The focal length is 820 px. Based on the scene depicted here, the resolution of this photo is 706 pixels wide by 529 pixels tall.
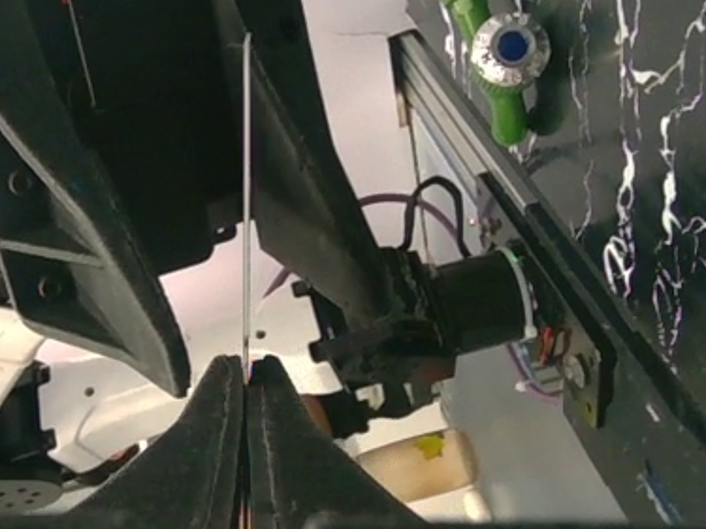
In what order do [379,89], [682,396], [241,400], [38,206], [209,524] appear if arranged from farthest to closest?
[379,89]
[682,396]
[38,206]
[241,400]
[209,524]

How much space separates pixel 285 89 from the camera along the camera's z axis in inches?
7.83

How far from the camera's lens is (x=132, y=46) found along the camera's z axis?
212mm

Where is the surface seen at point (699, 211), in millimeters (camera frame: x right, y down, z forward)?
(131, -20, 329)

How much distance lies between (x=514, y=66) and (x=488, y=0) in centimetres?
9.9

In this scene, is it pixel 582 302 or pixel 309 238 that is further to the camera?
pixel 582 302

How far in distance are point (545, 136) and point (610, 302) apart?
0.325 ft

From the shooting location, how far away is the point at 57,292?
20.3cm

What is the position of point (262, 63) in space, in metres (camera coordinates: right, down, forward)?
(-0.023, -0.050, 0.201)

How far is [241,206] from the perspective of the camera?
24.2 cm

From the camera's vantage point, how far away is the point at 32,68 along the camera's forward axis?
0.180 metres

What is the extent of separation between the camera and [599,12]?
36.4 centimetres

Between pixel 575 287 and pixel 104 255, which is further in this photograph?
pixel 575 287

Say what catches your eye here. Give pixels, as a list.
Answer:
- thin credit card [247, 208]

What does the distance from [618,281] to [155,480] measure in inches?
14.79

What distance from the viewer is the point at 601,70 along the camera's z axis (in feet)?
1.244

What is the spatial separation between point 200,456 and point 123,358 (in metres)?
0.100

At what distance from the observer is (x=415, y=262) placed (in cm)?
55.0
